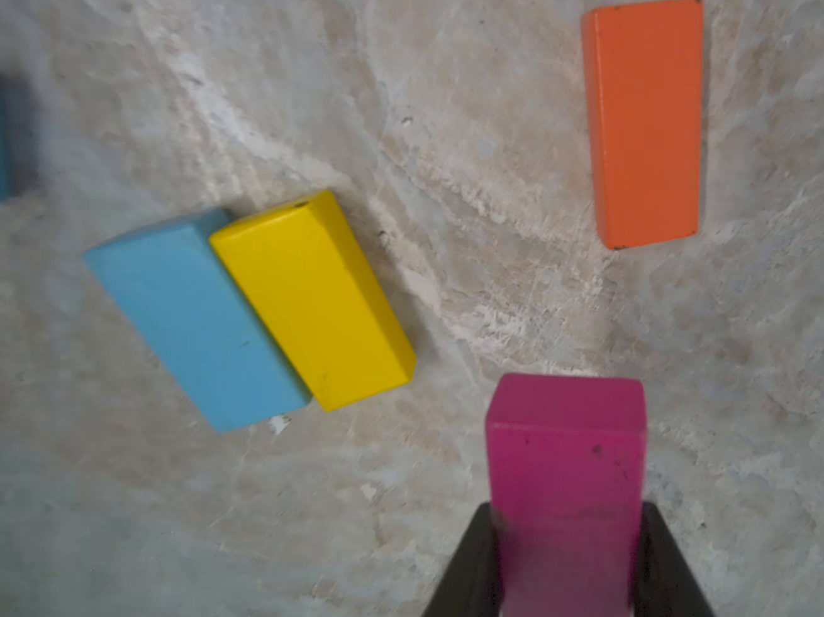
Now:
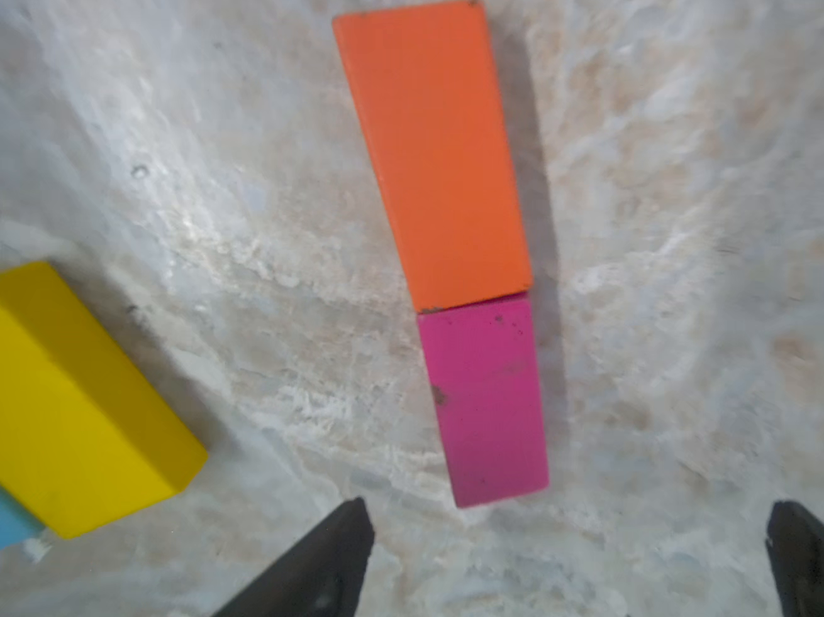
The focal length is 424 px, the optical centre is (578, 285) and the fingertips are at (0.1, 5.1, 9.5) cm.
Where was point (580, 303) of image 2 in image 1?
[714, 252]
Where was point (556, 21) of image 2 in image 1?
[738, 12]
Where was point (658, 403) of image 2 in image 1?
[760, 342]
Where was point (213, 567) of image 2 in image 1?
[400, 451]
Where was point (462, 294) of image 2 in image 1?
[643, 236]
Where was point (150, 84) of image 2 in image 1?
[427, 51]
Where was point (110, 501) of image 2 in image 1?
[364, 384]
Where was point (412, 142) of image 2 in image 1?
[630, 111]
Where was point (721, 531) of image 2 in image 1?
[790, 457]
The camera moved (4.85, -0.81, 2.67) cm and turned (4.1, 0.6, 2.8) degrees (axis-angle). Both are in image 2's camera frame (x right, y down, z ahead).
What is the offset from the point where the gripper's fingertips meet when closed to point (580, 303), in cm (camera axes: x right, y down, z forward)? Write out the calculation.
In image 1: (714, 252)
Lens distortion: small
Without the rotation = (714, 252) rotated by (-4.1, -0.6, -2.8) degrees = (708, 276)
Shift in x = 708 - 580 = 128 px
Pixels from centre = 708 - 578 = 130 px
Depth = (focal length * move right - pixels from centre * move ahead) / shift = (424 * 4.85 - 130 * 2.67) / 128 = (2056.4 - 347.1) / 128 = 1709.3 / 128 = 13.4 cm
Right of the camera = (x - centre x) * depth / focal length = (580 - 578) * 13.4 / 424 = 0.1 cm
Down from the camera = (y - centre y) * depth / focal length = (303 - 285) * 13.4 / 424 = 0.6 cm
Offset = (right, down, depth) - fingertips = (0.1, 0.6, 13.4) - (0.1, 5.1, 9.5) = (0.0, -4.5, 3.9) cm
Would closing now pinch that exact spot? no
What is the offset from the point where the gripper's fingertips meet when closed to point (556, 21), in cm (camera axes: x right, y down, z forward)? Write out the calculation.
In image 1: (738, 12)
Lens distortion: small
Without the rotation = (738, 12) rotated by (-4.1, -0.6, -2.8) degrees = (714, 47)
Shift in x = 714 - 556 = 158 px
Pixels from centre = 714 - 578 = 136 px
Depth = (focal length * move right - pixels from centre * move ahead) / shift = (424 * 4.85 - 136 * 2.67) / 158 = (2056.4 - 363.12) / 158 = 1693.28 / 158 = 10.7 cm
Right of the camera: about -0.5 cm
Down from the camera: about -6.2 cm
Offset = (right, down, depth) - fingertips = (-0.5, -6.2, 10.7) - (0.1, 5.1, 9.5) = (-0.6, -11.3, 1.2) cm
Would closing now pinch that exact spot? no
